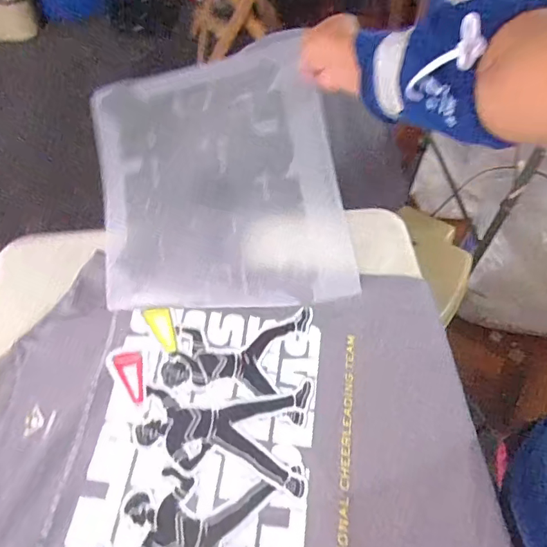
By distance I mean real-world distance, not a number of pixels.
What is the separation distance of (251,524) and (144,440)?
14.9cm

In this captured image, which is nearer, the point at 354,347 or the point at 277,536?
the point at 277,536

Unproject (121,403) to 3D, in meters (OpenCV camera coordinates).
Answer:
(-0.178, 0.152, 0.539)

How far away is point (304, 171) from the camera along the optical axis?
0.613m

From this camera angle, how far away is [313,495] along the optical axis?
487mm

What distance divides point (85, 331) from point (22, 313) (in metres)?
0.127

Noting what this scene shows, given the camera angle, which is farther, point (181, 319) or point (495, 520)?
point (181, 319)

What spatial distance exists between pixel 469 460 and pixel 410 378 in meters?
0.107

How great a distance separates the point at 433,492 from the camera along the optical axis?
494mm

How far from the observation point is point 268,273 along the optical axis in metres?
0.614

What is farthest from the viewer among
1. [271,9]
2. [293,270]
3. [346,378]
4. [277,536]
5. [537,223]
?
[271,9]

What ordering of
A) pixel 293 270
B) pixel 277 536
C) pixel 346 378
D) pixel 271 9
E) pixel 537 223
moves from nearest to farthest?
pixel 277 536 → pixel 346 378 → pixel 293 270 → pixel 537 223 → pixel 271 9

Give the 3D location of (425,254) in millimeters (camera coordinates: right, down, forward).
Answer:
(356, -44, 1081)

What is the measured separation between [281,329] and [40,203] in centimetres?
228.2

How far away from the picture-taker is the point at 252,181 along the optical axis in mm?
617

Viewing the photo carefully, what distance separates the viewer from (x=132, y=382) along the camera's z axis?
551mm

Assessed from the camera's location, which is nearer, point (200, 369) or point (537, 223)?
point (200, 369)

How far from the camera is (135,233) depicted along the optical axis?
0.621m

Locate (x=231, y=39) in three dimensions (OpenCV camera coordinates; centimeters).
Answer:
(-18.7, -103.8, 205.1)

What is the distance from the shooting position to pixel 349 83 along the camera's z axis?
1.800 ft

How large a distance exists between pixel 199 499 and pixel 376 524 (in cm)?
18.5

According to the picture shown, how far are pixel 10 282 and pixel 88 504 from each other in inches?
13.20

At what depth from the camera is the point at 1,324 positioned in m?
0.624
